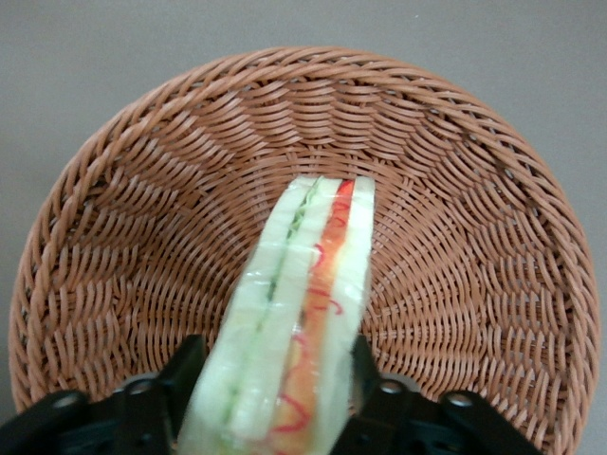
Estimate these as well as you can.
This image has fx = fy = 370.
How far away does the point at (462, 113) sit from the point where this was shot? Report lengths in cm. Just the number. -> 17.2
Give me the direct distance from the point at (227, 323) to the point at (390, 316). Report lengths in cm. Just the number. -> 11.3
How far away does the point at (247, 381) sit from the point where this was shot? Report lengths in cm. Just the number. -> 13.8
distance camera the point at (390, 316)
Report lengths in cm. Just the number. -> 22.5
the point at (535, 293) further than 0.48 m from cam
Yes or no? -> No.
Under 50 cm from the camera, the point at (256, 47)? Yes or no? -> Yes.
